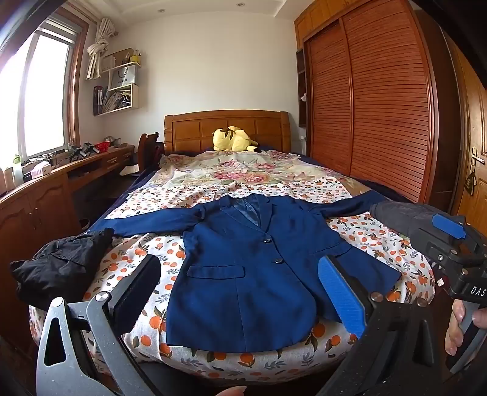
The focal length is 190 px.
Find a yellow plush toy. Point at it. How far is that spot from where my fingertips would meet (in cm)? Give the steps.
Where the fingertips would meet: at (238, 255), depth ~ 13.1 cm
Yellow plush toy: at (230, 138), depth ~ 176.3 cm
Forward = object depth - fingertip depth = 176.3 - 13.1 = 163.2 cm
Right of the fingertips ~ -7.7 cm
Down from the fingertips ~ -70.3 cm
Straight-line distance = sqrt(forward**2 + right**2 + down**2) = sqrt(163.2**2 + (-7.7)**2 + (-70.3)**2) = 177.9 cm
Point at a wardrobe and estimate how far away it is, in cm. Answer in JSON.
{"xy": [383, 114], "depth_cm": 75.7}
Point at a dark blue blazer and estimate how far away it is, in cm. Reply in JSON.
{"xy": [247, 290], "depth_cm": 33.1}
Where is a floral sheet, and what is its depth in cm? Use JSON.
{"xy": [190, 175], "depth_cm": 126.0}
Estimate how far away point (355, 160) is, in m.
1.12
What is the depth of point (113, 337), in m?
0.04
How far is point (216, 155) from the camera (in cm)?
166.9
